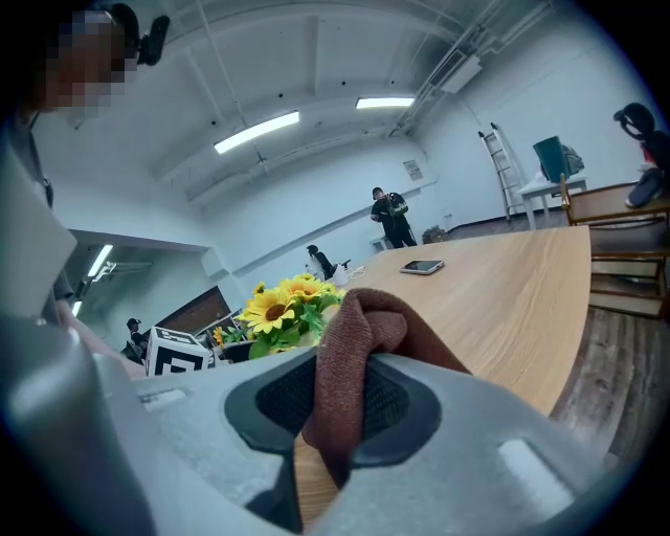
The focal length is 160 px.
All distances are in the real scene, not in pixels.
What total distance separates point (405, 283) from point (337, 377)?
1.360ft

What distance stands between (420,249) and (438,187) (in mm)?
4127

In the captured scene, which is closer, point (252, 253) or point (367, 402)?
point (367, 402)

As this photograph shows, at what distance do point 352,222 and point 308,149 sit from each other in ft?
5.744

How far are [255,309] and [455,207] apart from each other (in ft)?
15.356

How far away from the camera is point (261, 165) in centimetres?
248.6

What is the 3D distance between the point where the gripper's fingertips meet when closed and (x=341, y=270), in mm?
694

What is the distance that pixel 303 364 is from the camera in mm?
80

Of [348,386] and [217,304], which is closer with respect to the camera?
[348,386]

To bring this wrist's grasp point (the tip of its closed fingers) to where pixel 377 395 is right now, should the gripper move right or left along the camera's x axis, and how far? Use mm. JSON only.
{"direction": "right", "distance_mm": 31}

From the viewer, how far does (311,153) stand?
2.876m

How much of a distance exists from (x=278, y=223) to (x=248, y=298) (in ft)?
5.417

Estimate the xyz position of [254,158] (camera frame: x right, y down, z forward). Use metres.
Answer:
(-1.581, -2.119, 2.498)

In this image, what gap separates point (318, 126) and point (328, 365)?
3632 millimetres

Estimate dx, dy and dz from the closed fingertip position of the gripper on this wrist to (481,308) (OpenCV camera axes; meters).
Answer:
(0.233, 0.010, 0.086)

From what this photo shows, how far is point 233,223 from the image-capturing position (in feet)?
9.075

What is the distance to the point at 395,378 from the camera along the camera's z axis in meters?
0.073

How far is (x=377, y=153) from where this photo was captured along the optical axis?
316.4 centimetres

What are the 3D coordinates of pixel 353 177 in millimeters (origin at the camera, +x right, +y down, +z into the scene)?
(355, -1946, 3110)

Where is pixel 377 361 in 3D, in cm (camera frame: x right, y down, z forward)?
(2.3, 5.2, 7.9)

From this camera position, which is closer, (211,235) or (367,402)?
(367,402)

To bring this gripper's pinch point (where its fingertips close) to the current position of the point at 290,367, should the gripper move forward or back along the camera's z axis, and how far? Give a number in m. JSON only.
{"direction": "back", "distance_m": 0.030}

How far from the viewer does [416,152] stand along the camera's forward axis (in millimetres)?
3338

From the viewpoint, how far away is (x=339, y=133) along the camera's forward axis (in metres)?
2.669

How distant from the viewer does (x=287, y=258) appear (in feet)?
10.020
